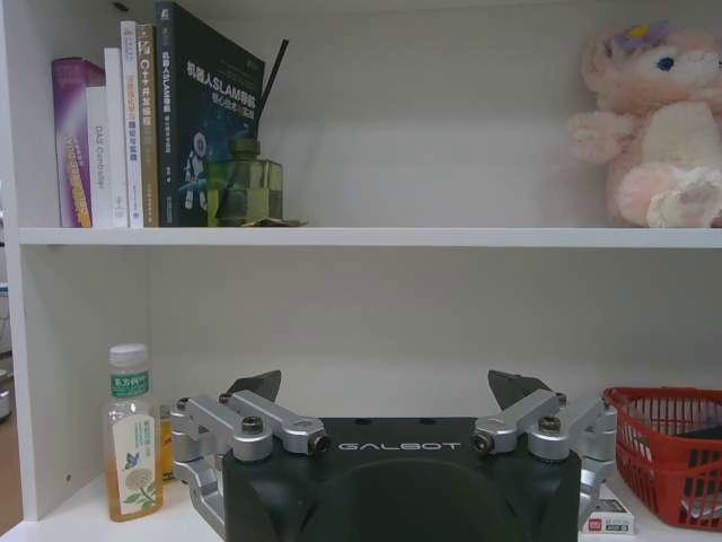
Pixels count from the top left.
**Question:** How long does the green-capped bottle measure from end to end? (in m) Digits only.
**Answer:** 0.209

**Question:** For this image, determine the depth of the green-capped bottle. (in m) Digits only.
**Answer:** 0.519

